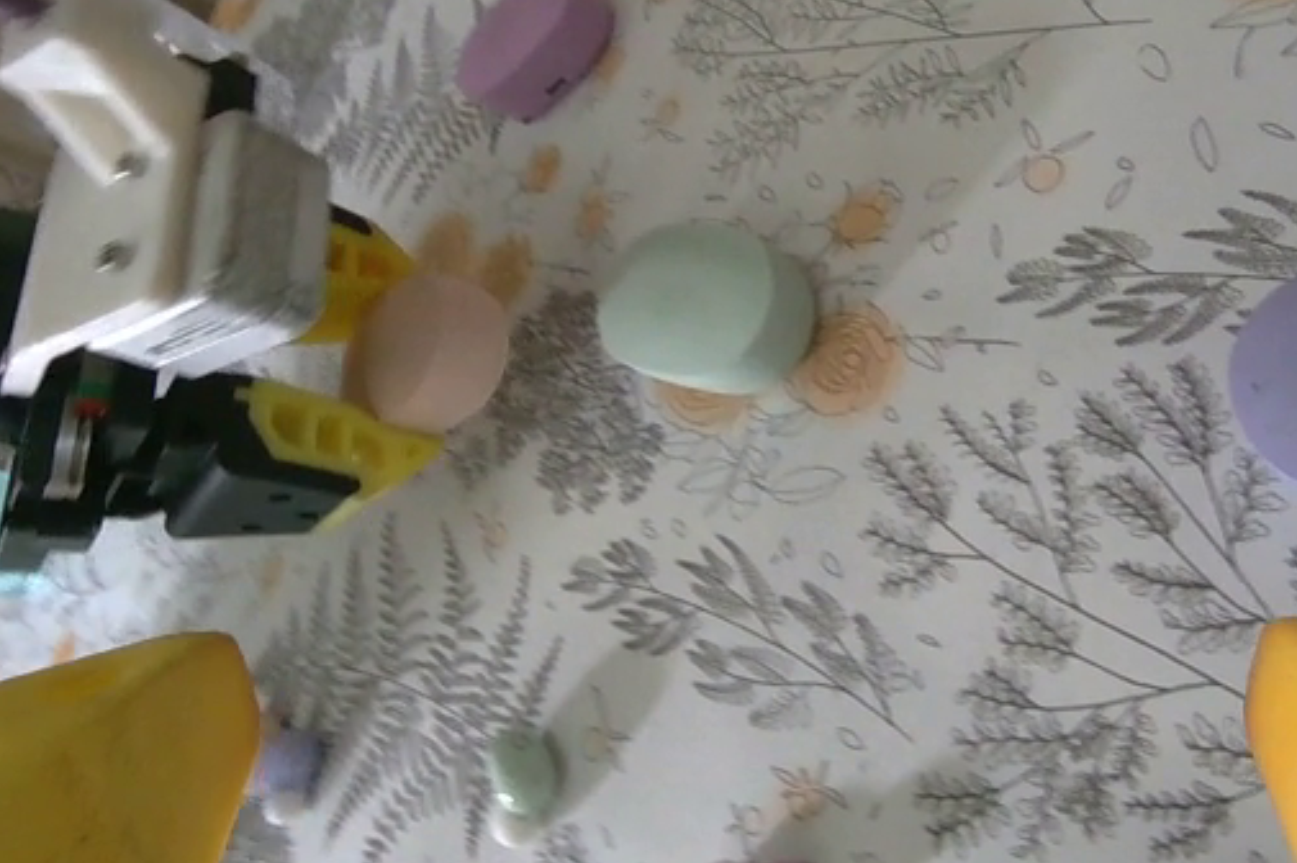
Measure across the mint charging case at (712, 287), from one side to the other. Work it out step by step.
True size: about 4.2 cm
Opposite edges: (689, 386), (728, 220)
Size in pixels = sqrt((728 - 689)^2 + (386 - 220)^2) = 171 px
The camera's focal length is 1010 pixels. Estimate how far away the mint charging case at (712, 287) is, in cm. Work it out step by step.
Distance = focal length * true size / size in pixels = 1010 * 4.2 / 171 = 24.8 cm
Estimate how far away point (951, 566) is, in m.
0.212
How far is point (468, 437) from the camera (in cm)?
32.6
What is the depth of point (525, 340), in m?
0.326
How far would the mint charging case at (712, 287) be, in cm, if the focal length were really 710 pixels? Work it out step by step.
Distance = focal length * true size / size in pixels = 710 * 4.2 / 171 = 17.4 cm
